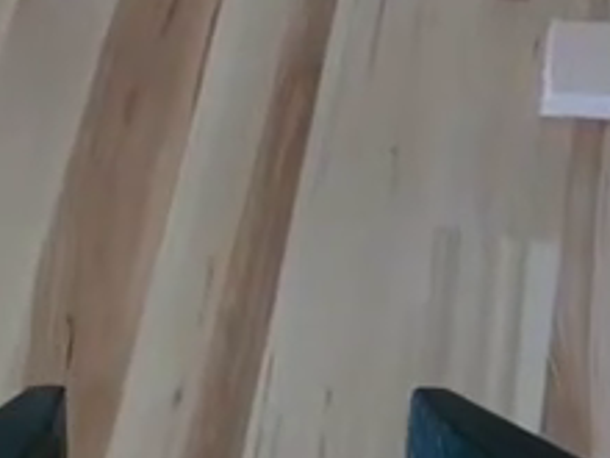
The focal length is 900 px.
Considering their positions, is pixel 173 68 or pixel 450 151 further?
pixel 173 68

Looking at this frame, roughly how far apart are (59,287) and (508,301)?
6.05 inches

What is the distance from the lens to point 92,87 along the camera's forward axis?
34.8cm

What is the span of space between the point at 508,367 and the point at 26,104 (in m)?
0.205

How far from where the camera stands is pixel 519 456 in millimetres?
90

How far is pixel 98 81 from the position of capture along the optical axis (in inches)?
13.75

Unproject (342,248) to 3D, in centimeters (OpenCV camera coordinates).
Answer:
(1.2, 0.7, 31.3)

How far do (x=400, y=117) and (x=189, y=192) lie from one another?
8.0 cm

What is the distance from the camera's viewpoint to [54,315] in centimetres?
31.2

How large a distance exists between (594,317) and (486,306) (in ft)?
0.107

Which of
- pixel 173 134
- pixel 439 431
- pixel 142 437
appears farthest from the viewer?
pixel 173 134

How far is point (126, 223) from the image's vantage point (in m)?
0.324

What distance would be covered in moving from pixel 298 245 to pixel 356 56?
7.8 cm

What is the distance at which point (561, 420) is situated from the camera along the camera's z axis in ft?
0.938

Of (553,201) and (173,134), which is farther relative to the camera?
(173,134)

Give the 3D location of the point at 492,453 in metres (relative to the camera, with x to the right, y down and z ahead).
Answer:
(0.018, 0.022, 0.090)

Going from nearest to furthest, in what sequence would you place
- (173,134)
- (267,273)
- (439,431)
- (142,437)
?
(439,431)
(142,437)
(267,273)
(173,134)

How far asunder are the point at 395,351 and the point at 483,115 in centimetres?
9.1

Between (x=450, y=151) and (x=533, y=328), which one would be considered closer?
(x=533, y=328)

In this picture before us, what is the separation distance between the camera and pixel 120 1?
14.32 inches

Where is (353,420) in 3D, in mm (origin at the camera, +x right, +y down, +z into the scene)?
(15, 61, 290)

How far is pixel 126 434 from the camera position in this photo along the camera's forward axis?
0.293 metres

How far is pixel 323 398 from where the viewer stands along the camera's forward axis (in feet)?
0.962
